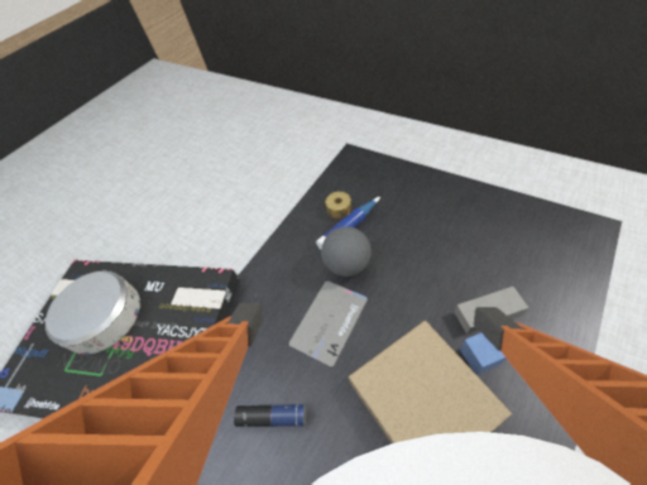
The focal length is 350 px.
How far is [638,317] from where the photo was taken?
34.7 cm

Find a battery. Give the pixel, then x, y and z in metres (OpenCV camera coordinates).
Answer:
[269,416], at (-0.049, 0.158, 0.321)

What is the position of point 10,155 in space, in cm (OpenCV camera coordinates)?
(-59.2, -16.4, 66.8)

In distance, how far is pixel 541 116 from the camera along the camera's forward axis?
0.61 meters

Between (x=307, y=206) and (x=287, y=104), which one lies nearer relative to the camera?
(x=307, y=206)

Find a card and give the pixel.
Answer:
[329, 323]

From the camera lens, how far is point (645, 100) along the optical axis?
0.51 metres

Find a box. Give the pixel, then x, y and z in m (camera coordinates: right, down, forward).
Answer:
[425,390], at (0.090, 0.131, 0.312)

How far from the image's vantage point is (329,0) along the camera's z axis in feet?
2.15

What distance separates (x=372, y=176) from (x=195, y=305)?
0.965 ft

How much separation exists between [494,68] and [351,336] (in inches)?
20.24

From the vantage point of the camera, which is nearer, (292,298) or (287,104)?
(292,298)

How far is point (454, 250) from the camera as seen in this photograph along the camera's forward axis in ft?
1.37

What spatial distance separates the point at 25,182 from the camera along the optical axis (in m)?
0.61

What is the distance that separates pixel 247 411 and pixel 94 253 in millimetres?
332

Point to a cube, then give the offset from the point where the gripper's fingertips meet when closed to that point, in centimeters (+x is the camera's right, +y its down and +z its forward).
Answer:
[482, 354], offset (12.6, 7.3, 18.0)

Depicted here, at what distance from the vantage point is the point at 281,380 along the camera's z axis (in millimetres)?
356

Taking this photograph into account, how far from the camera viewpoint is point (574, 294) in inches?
14.49

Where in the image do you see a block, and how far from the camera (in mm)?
[498, 299], 357 mm

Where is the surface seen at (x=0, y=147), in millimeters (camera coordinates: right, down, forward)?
(-600, -177, 656)

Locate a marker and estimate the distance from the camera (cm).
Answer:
[351,219], 44.5 cm

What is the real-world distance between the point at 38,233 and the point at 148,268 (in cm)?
24.4
